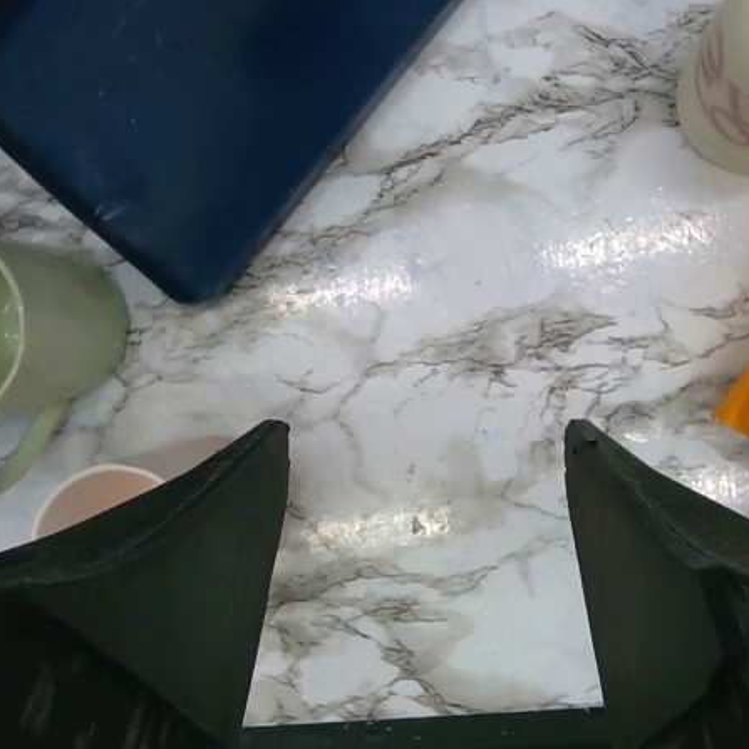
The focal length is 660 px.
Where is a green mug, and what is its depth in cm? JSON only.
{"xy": [20, 325], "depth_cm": 28.7}
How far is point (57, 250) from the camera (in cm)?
35.2
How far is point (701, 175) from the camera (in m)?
0.339
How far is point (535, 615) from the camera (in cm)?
35.8
